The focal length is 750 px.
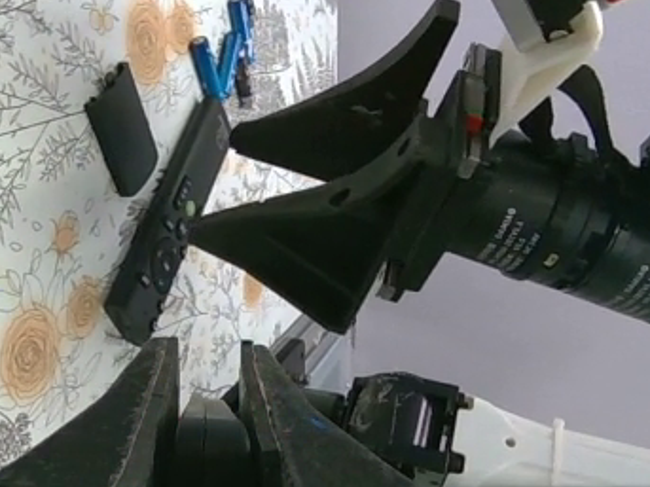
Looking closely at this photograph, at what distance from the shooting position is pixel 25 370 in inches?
11.66

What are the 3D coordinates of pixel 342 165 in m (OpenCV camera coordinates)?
(0.007, -0.038, 0.371)

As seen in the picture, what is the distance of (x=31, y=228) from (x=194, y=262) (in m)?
0.162

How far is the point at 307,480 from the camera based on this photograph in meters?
0.079

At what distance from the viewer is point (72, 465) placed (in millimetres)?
80

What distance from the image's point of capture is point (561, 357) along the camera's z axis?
80.2 centimetres

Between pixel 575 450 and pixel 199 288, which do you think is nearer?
pixel 199 288

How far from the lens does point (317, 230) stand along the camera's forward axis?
0.975 ft

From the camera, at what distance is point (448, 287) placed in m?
0.818

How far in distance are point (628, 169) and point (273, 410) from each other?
0.242 meters

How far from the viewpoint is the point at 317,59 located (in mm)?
668

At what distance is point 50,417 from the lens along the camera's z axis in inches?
12.35

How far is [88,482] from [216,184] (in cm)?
40.7

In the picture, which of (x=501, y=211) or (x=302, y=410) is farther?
(x=501, y=211)

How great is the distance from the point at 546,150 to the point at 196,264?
226 mm

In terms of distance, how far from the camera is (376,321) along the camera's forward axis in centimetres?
85.1

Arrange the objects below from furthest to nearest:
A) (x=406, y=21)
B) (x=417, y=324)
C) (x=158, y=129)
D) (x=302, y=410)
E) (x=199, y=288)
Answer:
(x=417, y=324), (x=406, y=21), (x=199, y=288), (x=158, y=129), (x=302, y=410)

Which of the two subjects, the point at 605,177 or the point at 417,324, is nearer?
the point at 605,177

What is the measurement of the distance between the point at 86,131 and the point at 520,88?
7.27 inches

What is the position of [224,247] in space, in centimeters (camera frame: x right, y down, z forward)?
(-4.3, 0.2, 31.6)

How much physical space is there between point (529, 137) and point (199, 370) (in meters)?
0.256

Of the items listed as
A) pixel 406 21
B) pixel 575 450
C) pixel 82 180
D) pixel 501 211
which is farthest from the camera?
pixel 406 21

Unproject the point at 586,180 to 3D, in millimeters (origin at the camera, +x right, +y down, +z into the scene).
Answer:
(98, -24, 300)
